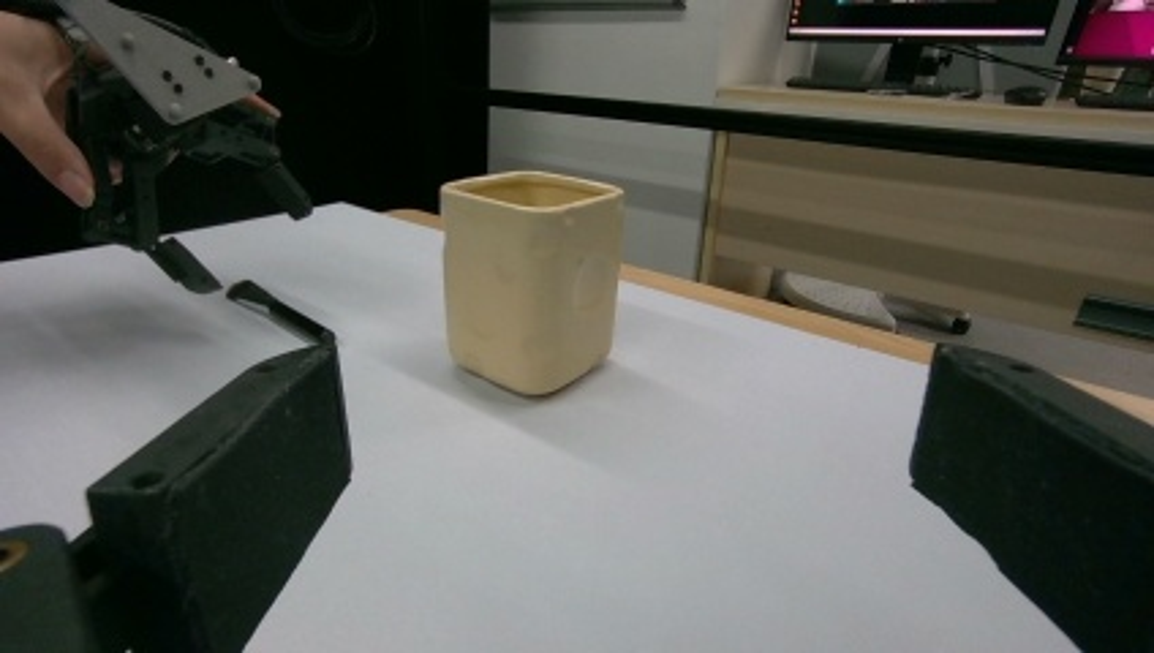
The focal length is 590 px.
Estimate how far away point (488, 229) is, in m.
0.297
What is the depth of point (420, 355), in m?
0.375
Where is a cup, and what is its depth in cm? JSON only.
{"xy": [532, 278], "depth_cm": 29.4}
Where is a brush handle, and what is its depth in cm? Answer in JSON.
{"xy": [278, 311], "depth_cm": 40.6}
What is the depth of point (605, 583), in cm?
21.7
